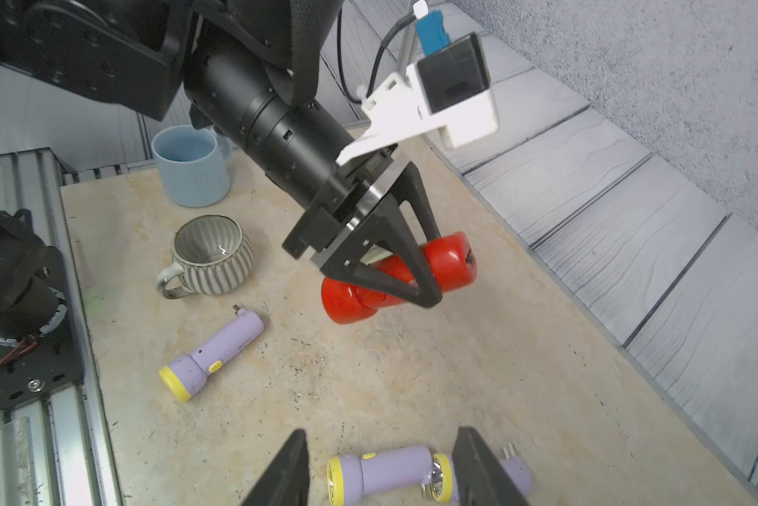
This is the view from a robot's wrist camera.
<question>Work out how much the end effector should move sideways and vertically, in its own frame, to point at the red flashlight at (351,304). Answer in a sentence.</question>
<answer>The alignment correction needed for the red flashlight at (351,304) in the tool frame is 3.0 centimetres left and 6.2 centimetres down.</answer>
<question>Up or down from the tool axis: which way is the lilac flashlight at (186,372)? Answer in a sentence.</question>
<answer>In the gripper frame, pointing straight at the lilac flashlight at (186,372) requires the gripper to move down.</answer>
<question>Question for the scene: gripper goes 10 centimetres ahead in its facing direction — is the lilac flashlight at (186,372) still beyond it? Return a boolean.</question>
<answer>True</answer>
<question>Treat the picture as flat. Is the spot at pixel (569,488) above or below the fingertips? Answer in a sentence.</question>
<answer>In the picture, the spot at pixel (569,488) is below the fingertips.</answer>
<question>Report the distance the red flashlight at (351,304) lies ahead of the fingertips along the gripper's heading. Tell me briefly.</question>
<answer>Roughly 15.0 centimetres.</answer>
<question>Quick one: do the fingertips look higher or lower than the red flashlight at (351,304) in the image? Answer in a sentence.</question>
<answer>In the image, the fingertips appear lower than the red flashlight at (351,304).</answer>
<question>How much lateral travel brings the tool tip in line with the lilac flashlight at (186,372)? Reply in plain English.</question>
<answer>23.0 centimetres left to line up with the lilac flashlight at (186,372).</answer>
